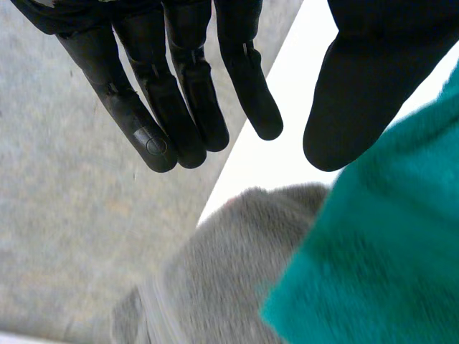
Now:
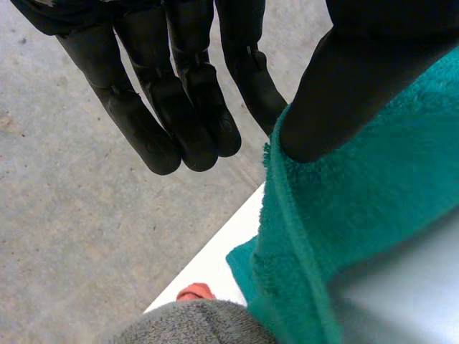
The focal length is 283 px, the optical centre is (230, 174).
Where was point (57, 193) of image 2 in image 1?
[61, 162]
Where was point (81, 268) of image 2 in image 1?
[114, 226]
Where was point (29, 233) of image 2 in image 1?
[51, 209]
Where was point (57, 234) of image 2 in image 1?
[78, 202]
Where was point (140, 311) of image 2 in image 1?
[183, 247]
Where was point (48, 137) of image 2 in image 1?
[27, 108]
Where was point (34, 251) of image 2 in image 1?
[64, 223]
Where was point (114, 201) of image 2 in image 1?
[120, 153]
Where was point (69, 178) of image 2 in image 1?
[67, 144]
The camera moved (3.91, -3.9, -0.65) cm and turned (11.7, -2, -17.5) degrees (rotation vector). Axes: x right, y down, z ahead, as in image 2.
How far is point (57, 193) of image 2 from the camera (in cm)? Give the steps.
Match in image 1: (61, 162)
Lens distortion: small
Corrected for the turn = (61, 162) rotated by (-11.7, 2, 17.5) degrees = (77, 171)
Shift in y = 171 - 193 = -22 px
Pixels from centre = 171 - 174 = -3 px
Depth = (focal length * move down - pixels from centre * move ahead) / shift = (283 * (-3.9) - (-3) * (-0.65)) / (-22) = (-1103.7 - 1.95) / (-22) = -1105.65 / (-22) = 50.3 cm
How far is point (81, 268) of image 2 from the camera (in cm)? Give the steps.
Match in image 1: (114, 226)
Lens distortion: small
Corrected for the turn = (114, 226) rotated by (-11.7, 2, 17.5) degrees = (101, 249)
Shift in x = 101 - 81 = 20 px
Pixels from centre = 101 - 230 = -129 px
Depth = (focal length * move right - pixels from centre * move ahead) / shift = (283 * 3.91 - (-129) * (-0.65)) / 20 = (1106.53 - 83.85) / 20 = 1022.68 / 20 = 51.1 cm
